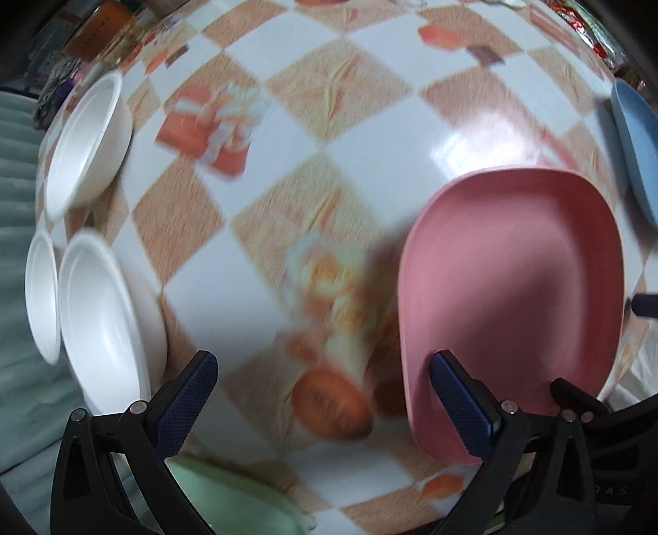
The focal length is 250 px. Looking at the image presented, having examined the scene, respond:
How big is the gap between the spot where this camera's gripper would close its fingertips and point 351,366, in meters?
0.02

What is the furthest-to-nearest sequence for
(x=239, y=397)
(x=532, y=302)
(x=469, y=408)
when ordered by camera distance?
(x=239, y=397), (x=532, y=302), (x=469, y=408)

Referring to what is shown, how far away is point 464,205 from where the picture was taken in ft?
0.32

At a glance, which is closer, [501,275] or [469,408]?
[469,408]

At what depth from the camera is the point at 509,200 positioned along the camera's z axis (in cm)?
9.4

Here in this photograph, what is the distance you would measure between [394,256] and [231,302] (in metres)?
0.09

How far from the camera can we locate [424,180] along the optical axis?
107 mm

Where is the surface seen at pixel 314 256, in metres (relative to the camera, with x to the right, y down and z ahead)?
(-0.005, -0.012, 0.119)

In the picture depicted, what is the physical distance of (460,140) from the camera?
0.10 metres

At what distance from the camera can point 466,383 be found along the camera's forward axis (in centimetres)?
7.7

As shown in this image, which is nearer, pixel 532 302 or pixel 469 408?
pixel 469 408

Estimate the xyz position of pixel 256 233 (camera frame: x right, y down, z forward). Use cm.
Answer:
(-3.4, -2.4, 12.1)

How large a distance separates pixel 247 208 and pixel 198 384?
87 mm

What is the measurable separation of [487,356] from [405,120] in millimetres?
128

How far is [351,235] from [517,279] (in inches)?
3.52

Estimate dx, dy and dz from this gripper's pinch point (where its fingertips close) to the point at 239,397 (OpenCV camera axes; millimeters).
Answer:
(-50, 33, 0)

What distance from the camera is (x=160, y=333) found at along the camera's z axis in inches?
5.29

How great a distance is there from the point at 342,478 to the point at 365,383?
7.3cm

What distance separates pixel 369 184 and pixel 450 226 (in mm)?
42

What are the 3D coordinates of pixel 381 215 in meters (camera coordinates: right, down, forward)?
(0.026, -0.031, 0.112)

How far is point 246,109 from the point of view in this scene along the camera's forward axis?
118 mm

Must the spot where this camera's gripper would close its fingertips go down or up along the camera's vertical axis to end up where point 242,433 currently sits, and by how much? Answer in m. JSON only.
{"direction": "down", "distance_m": 0.062}

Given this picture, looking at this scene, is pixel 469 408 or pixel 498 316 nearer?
pixel 469 408

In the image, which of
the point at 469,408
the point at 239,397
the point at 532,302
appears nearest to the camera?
the point at 469,408

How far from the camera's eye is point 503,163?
98mm

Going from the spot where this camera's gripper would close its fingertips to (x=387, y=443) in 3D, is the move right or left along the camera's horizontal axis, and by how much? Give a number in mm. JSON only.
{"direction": "right", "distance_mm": 36}

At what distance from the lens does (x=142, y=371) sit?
0.12 metres
